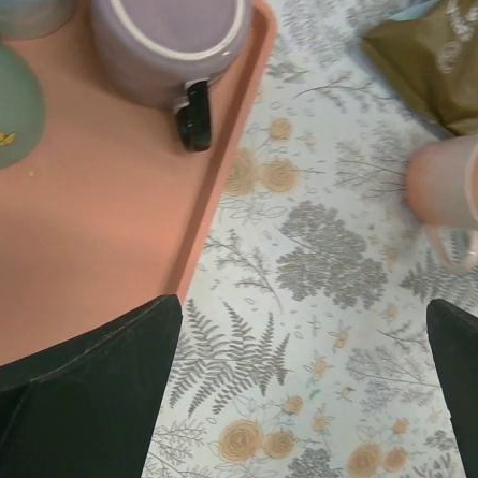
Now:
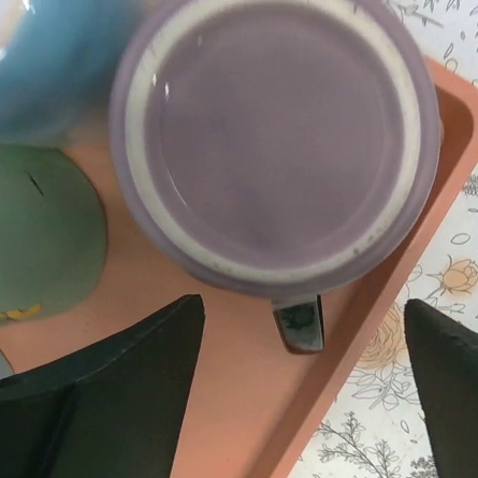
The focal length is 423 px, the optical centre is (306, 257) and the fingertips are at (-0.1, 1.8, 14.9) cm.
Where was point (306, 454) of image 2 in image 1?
[207, 265]
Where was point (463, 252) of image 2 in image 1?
[279, 114]
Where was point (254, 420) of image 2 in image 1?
[170, 219]
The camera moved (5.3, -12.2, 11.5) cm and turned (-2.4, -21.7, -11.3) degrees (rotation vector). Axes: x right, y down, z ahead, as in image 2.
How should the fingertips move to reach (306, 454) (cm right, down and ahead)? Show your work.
Match in image 1: (207, 265)
Lens distortion: small
Without the rotation = (207, 265) rotated by (2.4, 21.7, 11.3) degrees = (371, 244)
Shift in y = 244 - 454 = -210 px
Pixels from centre = 244 - 257 = -13 px
Depth = (focal length * move down - pixels from centre * move ahead) / shift = (423 * (-12.2) - (-13) * 11.5) / (-210) = (-5160.6 - (-149.5)) / (-210) = -5011.1 / (-210) = 23.9 cm
Right of the camera ≈ 0.0 cm
Down from the camera ≈ 11.3 cm
From the fingertips = (right, down, depth) - fingertips = (0.0, 11.3, 23.9) - (-0.1, 1.8, 14.9) = (0.1, 9.5, 9.0) cm
Would the fingertips close on that exact spot? no
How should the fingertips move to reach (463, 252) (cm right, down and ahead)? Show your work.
Match in image 1: (279, 114)
Lens distortion: small
Without the rotation = (279, 114) rotated by (2.4, 21.7, 11.3) degrees = (477, 98)
Shift in y = 98 - 252 = -154 px
Pixels from centre = 98 - 257 = -159 px
Depth = (focal length * move down - pixels from centre * move ahead) / shift = (423 * (-12.2) - (-159) * 11.5) / (-154) = (-5160.6 - (-1828.5)) / (-154) = -3332.1 / (-154) = 21.6 cm
Right of the camera = (x - centre x) * depth / focal length = (463 - 306) * 21.6 / 423 = 8.0 cm
Down from the camera = (y - centre y) * depth / focal length = (252 - 257) * 21.6 / 423 = -0.3 cm
From the fingertips = (right, down, depth) - fingertips = (8.0, -0.3, 21.6) - (-0.1, 1.8, 14.9) = (8.1, -2.1, 6.7) cm
Would the fingertips close on that exact spot? no
